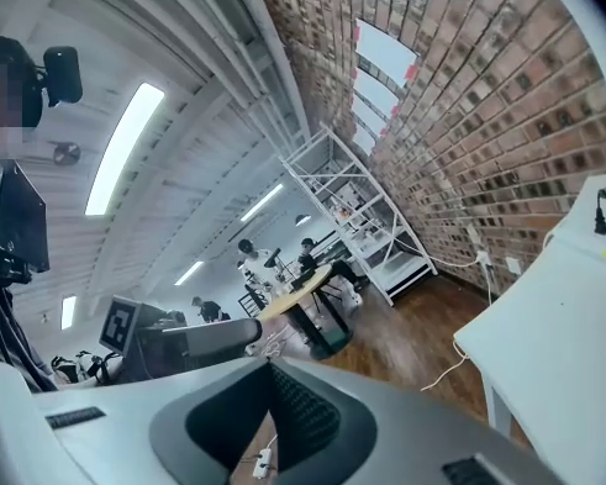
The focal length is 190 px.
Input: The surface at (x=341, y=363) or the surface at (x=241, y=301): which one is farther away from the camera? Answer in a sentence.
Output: Of the surface at (x=341, y=363) and the surface at (x=241, y=301), the more distant from the viewpoint is the surface at (x=241, y=301).
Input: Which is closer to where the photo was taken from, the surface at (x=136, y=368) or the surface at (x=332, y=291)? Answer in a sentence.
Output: Between the surface at (x=136, y=368) and the surface at (x=332, y=291), the one closer to the camera is the surface at (x=136, y=368).
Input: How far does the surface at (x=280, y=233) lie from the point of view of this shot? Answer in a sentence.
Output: Relative to the camera, the surface at (x=280, y=233) sits at a depth of 476 centimetres.
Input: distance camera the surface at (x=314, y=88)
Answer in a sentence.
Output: Seen from the camera, the surface at (x=314, y=88) lies at a depth of 141 centimetres.
